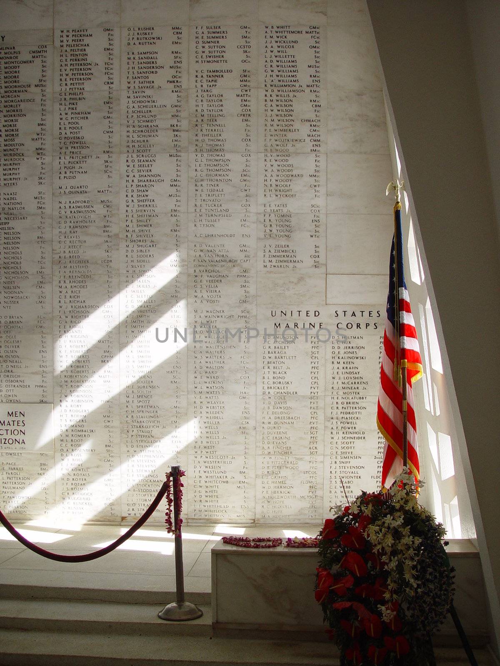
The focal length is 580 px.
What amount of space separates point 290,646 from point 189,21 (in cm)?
570

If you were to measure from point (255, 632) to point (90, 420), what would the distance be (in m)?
2.86

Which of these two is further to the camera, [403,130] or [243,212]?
[243,212]

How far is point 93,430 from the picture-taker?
19.6 ft

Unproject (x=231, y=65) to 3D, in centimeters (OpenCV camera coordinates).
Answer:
(-18, -270, 588)

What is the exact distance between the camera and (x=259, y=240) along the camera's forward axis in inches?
233

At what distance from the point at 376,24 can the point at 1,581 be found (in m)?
4.68

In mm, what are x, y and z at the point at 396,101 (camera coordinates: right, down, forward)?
(841, -1328, 3340)

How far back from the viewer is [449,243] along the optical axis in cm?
332

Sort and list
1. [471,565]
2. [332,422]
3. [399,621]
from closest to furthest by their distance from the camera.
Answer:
[399,621], [471,565], [332,422]

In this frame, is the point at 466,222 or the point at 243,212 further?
the point at 243,212

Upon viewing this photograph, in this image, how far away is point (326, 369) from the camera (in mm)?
5863

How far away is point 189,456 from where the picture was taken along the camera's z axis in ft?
19.4

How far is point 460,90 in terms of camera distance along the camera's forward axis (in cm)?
331

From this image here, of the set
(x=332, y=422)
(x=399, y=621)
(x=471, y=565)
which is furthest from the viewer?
(x=332, y=422)

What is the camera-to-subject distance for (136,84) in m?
5.95

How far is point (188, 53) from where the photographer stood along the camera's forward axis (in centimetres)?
591

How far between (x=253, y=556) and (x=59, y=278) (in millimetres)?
3553

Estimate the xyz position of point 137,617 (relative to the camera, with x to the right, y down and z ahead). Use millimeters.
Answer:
(-797, 2015, 4125)

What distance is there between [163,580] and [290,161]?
4051mm

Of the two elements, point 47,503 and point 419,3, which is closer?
point 419,3

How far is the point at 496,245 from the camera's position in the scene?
10.7 ft

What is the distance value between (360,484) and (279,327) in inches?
69.2
